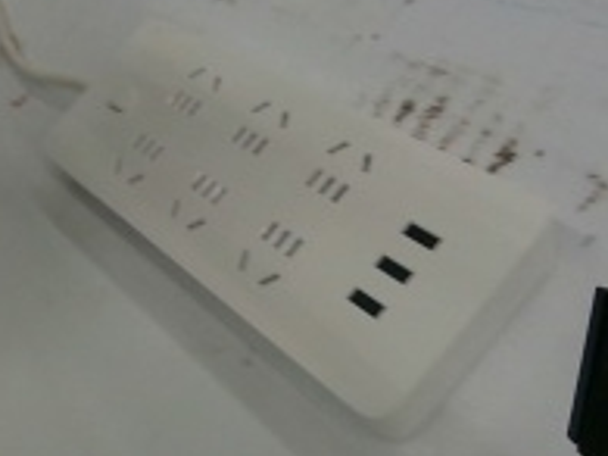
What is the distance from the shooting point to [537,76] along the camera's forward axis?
277 mm

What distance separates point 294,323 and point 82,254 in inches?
5.31

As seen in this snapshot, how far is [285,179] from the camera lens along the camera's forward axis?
0.26 m

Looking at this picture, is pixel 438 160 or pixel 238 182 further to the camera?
pixel 238 182

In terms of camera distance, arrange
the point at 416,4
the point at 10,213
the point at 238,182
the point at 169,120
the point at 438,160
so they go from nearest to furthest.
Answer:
the point at 438,160 → the point at 238,182 → the point at 169,120 → the point at 416,4 → the point at 10,213

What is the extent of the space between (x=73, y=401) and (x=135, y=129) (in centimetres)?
12.2

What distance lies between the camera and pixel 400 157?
0.805ft

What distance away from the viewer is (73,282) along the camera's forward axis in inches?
12.09

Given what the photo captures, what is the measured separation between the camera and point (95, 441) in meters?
0.26

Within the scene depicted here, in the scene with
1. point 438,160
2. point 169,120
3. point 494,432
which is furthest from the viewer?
point 169,120

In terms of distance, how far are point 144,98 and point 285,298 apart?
5.04 inches

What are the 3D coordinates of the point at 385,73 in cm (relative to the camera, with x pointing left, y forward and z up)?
(-3.2, 30.3, 6.5)

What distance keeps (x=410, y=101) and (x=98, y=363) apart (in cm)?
17.0

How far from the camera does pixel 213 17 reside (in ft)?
1.18

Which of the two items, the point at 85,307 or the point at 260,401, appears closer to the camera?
the point at 260,401

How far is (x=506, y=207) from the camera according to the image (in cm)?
22.4

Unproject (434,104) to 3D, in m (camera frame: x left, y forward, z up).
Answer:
(-0.050, 0.287, 0.049)

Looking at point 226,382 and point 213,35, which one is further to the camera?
point 213,35

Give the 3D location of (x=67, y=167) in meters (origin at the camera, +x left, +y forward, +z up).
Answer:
(0.110, 0.302, 0.029)

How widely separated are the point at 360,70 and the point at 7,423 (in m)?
0.22

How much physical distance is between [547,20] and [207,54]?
0.14 metres

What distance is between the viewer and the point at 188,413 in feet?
0.84

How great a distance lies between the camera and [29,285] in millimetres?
315
